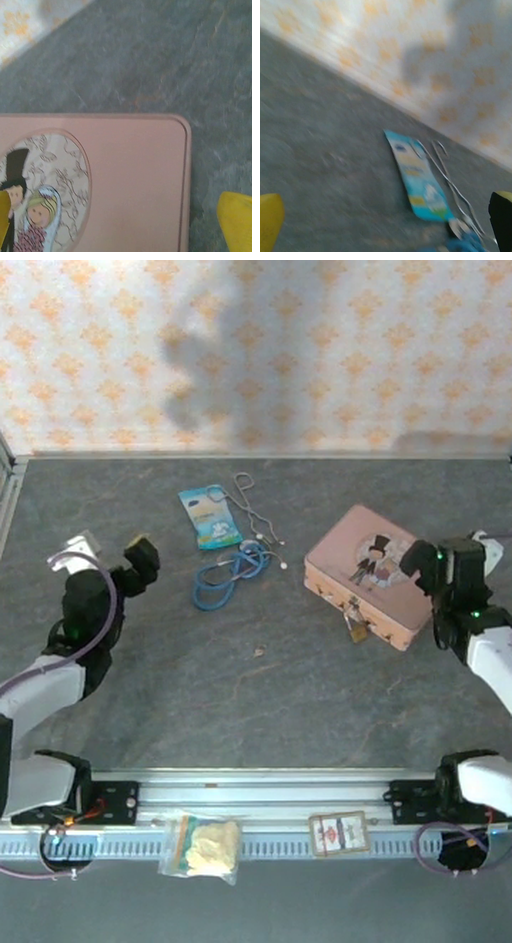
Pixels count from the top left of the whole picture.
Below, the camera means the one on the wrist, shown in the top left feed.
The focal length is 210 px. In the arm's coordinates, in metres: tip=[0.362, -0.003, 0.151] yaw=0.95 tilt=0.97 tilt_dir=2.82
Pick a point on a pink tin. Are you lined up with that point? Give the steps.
Pink tin: at (138, 178)
Where the gripper would land if lowered vertically: (145, 208)
Gap right in the picture ~ -0.004 m
Gap up in the picture ~ 0.019 m
Picture right, in the arm's axes = (cos(yaw), sin(yaw)) = (cos(0.95), sin(0.95)) = (0.582, 0.813)
Picture up, in the arm's axes = (-sin(yaw), cos(yaw)) = (-0.813, 0.582)
Move = gap right * picture right + gap up * picture up = -0.004 * (0.582, 0.813) + 0.019 * (-0.813, 0.582) = (-0.018, 0.008) m
Goal = tip + move = (0.362, -0.003) + (-0.018, 0.008) = (0.344, 0.005) m
Distance to move = sqrt((-0.018)**2 + 0.008**2) = 0.01970 m
Lined up (within 0.02 m)? 0.01970 < 0.02, so yes
